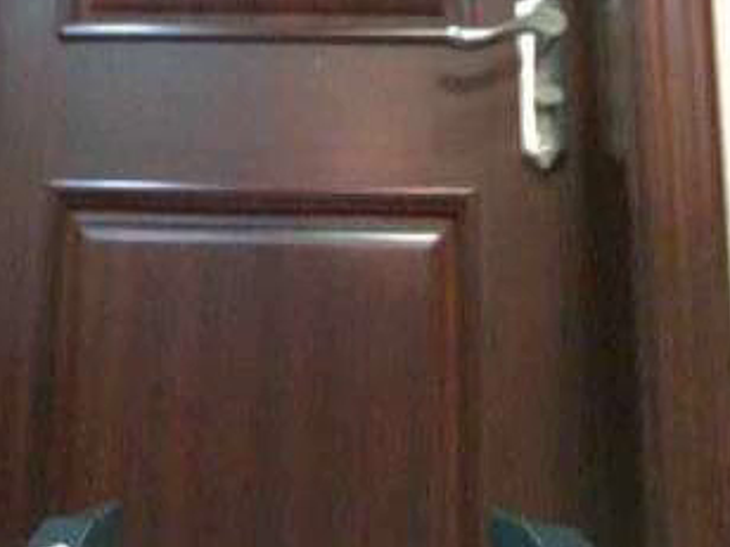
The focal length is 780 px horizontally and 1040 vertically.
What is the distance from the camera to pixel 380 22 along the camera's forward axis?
86.4cm

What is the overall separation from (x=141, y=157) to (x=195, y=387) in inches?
7.82

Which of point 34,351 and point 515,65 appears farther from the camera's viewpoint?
point 515,65

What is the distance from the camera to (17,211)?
799 millimetres

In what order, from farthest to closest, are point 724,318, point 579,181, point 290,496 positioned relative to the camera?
1. point 579,181
2. point 290,496
3. point 724,318

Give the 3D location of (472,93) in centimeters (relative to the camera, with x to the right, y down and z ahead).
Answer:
(11.4, -14.6, 85.6)

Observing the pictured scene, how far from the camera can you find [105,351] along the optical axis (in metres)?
0.783

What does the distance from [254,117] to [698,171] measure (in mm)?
433

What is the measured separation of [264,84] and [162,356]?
0.249 m

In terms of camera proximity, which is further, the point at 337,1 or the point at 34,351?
the point at 337,1

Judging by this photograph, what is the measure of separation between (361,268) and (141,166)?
0.827 feet

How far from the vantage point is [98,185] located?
810mm

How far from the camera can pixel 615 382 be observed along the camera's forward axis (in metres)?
0.768

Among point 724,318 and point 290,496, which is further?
point 290,496

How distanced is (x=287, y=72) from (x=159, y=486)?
1.182ft

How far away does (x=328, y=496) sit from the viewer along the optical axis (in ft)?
2.553

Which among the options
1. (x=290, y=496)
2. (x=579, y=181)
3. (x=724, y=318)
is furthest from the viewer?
(x=579, y=181)

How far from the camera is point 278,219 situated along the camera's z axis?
2.687 feet

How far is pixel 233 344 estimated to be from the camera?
0.794m

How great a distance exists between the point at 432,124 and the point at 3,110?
47.4 cm

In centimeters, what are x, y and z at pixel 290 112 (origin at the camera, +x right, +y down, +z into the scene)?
(-8.3, -13.2, 83.8)

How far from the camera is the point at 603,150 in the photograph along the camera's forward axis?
820 mm

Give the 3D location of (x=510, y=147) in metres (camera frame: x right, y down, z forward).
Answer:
(0.152, -0.101, 0.848)
